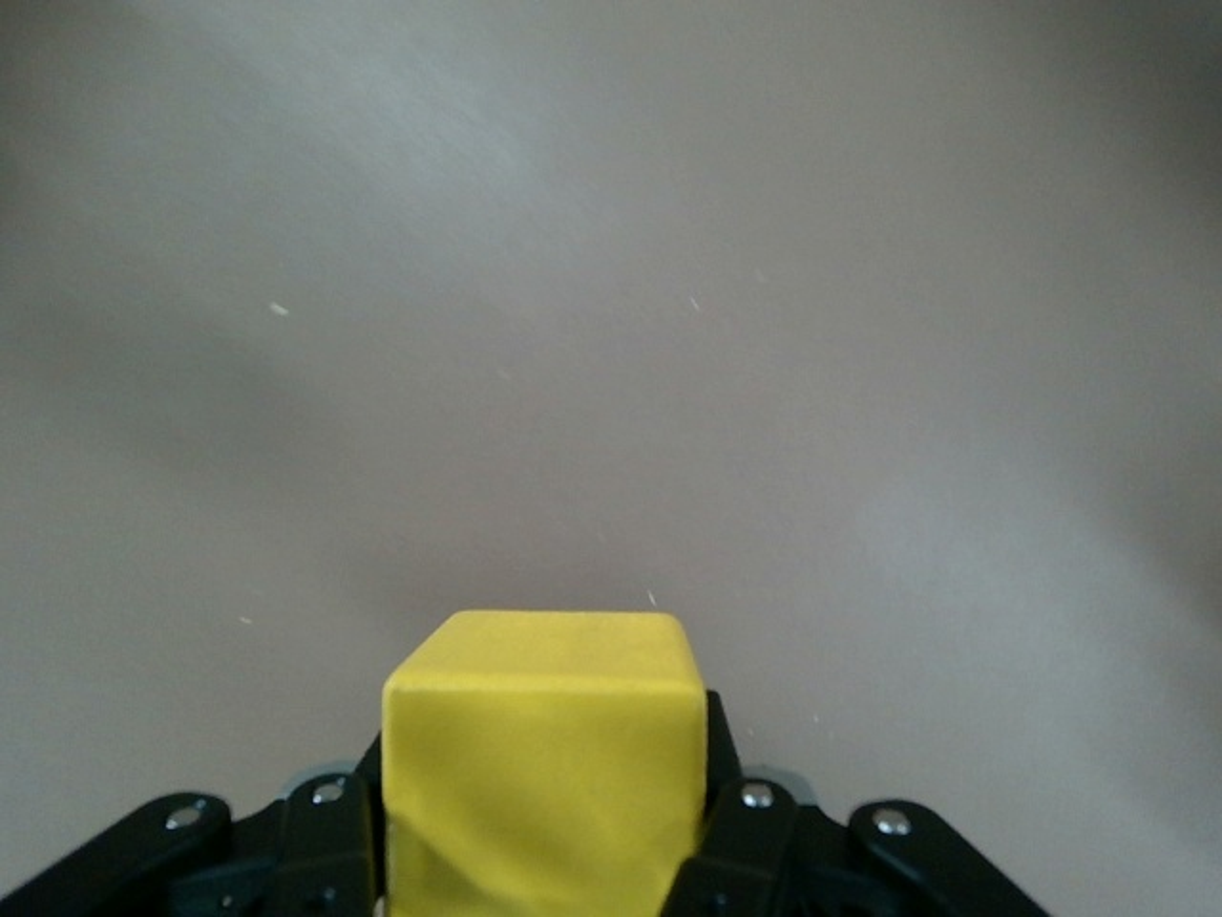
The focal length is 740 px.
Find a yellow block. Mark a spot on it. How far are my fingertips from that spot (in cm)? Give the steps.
Where the fingertips would meet: at (567, 730), depth ≈ 16.4 cm
Yellow block: at (545, 730), depth ≈ 10.9 cm
Forward = object depth - fingertip depth = 10.9 - 16.4 = -5.5 cm
Right of the fingertips ≈ 0.0 cm
Down from the fingertips ≈ -2.0 cm
Straight-line distance = √(forward² + right² + down²) = √((-5.5)² + 0.0² + (-2.0)²) = 5.9 cm
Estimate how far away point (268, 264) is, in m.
0.33
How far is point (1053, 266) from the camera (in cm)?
36.6
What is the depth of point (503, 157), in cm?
33.5
